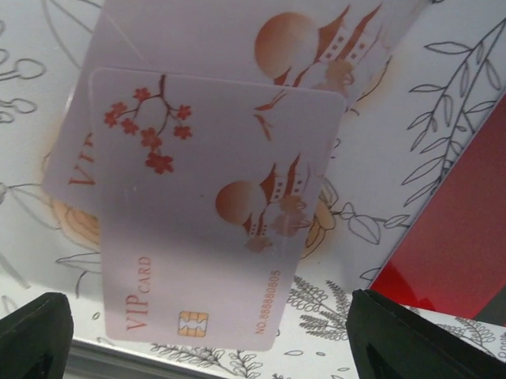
- With the gripper at the image centre, which of its sides is more likely to bump the red VIP card at (466,269), left or right?
[a] left
[b] right
- [b]
- Which way would a fan aimed from the red VIP card at (466,269) at the pale VIP card at (213,147) push the air, right or left as seen by the camera?
[a] right
[b] left
- [b]
